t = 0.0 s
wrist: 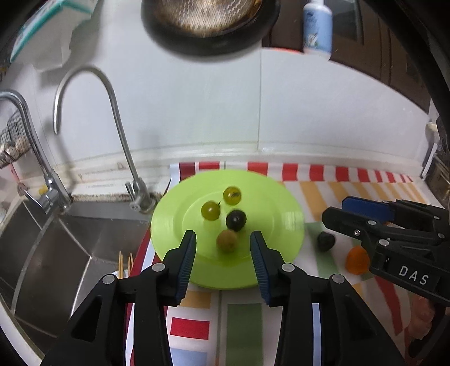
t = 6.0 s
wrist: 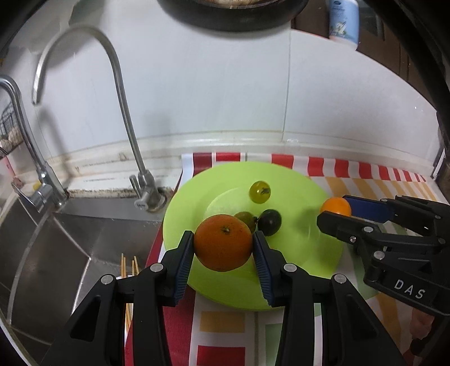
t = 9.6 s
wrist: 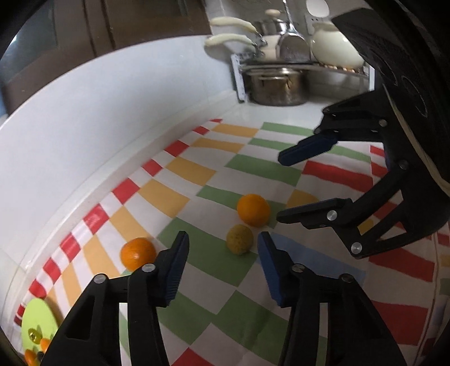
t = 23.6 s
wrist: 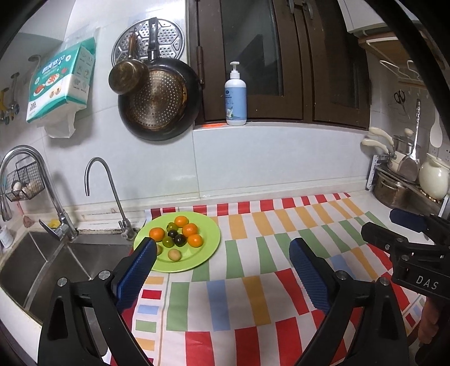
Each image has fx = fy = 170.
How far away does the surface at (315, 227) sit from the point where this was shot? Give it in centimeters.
42.8
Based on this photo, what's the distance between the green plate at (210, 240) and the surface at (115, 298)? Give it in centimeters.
35.5
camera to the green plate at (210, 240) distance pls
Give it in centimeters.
40.5
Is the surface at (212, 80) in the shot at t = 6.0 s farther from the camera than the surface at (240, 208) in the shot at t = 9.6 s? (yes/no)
Yes
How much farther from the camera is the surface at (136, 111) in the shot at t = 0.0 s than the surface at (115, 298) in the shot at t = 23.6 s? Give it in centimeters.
22.7
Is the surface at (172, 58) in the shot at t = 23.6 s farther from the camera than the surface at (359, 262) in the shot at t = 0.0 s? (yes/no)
Yes
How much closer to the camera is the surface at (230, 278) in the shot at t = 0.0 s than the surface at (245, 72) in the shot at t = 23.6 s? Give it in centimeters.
27.8
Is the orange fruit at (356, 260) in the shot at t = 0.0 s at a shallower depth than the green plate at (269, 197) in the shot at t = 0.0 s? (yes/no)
Yes
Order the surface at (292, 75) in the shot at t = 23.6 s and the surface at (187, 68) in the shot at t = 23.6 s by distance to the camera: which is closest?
surface at (187, 68) in the shot at t = 23.6 s
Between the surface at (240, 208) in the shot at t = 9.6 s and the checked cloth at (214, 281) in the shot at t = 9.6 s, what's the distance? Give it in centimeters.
7.7
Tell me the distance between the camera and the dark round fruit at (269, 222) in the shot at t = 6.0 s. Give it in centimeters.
18.1
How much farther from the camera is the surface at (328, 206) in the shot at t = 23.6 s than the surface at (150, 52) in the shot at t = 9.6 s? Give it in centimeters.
26.6
